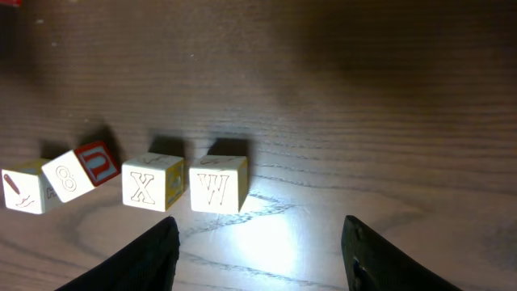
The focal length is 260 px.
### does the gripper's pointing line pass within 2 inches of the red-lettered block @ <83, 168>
No

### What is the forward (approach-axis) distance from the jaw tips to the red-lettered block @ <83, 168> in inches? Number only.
3.1

